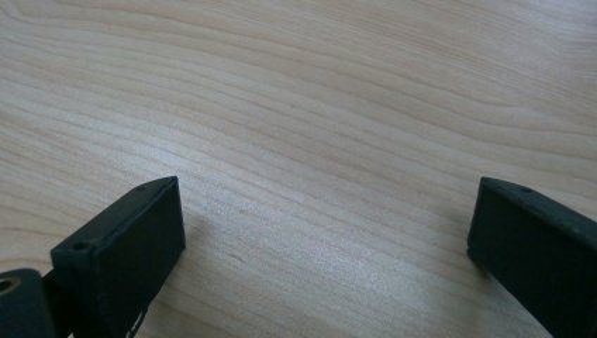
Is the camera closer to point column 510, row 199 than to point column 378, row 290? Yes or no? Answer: Yes
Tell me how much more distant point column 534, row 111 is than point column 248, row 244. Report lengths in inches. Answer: The gap is 0.9 inches.
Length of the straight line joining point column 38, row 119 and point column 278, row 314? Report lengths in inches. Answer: Roughly 4.7 inches in a straight line.
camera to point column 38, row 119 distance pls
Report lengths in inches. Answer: Depth: 4.7 inches.
